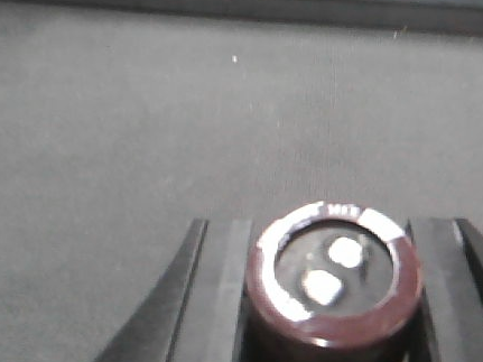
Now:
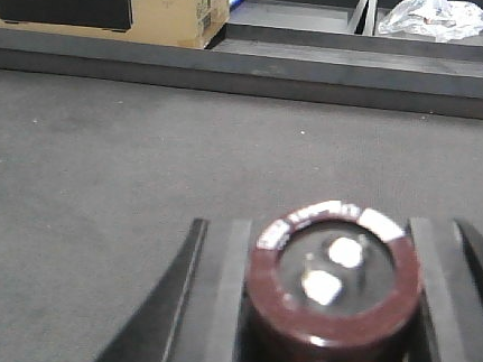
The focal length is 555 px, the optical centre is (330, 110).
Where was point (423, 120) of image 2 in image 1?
[394, 38]
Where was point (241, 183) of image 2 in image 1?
[141, 131]
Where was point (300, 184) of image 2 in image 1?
[229, 129]
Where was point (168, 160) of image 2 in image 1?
[36, 103]
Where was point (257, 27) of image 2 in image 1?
out of view
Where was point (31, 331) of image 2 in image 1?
out of view
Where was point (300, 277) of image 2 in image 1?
moved
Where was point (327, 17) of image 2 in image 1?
out of view
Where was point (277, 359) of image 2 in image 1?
on the gripper
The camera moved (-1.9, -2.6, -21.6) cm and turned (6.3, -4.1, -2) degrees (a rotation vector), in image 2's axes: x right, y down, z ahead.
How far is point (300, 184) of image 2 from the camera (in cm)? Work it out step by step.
Match in image 1: (229, 129)
Lens distortion: small
Without the rotation = (229, 129) rotated by (-6.3, 4.1, 2) degrees = (267, 187)
Disparity in x = 267 − 300 = -33 px
Pixels from centre = 267 − 330 = -63 px
Depth = (focal length × move right − pixels from centre × move ahead) / disparity = (555 × (-1.9) − (-63) × (-21.6)) / (-33) = (-1054.5 − 1360.8) / (-33) = -2415.3 / (-33) = 73.2 cm
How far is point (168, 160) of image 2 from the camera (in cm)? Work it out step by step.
Match in image 1: (36, 103)
Lens distortion: small
Without the rotation = (36, 103) rotated by (-6.3, 4.1, 2) degrees = (84, 154)
Disparity in x = 84 − 168 = -84 px
Pixels from centre = 84 − 330 = -246 px
Depth = (focal length × move right − pixels from centre × move ahead) / disparity = (555 × (-1.9) − (-246) × (-21.6)) / (-84) = (-1054.5 − 5313.6) / (-84) = -6368.1 / (-84) = 75.8 cm
